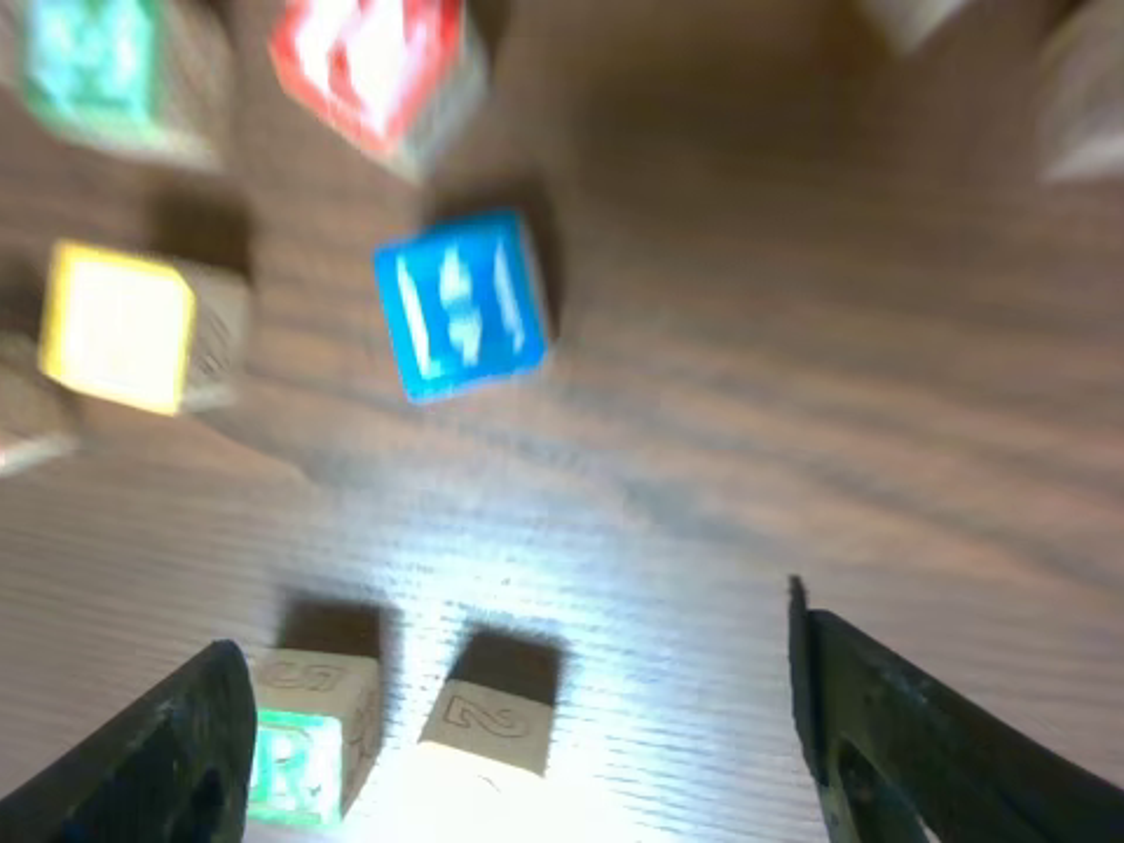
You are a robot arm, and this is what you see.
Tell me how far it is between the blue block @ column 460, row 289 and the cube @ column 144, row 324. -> My estimate is 7.1 cm.
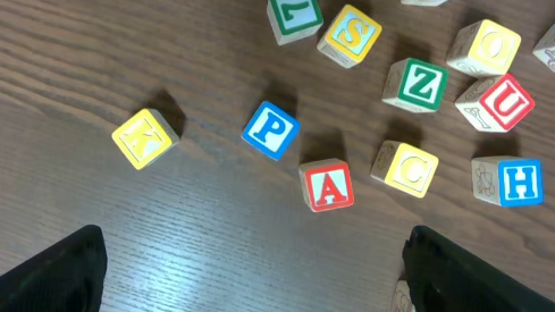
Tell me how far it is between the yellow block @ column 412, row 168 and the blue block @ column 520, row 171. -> My estimate is 7.5 cm.
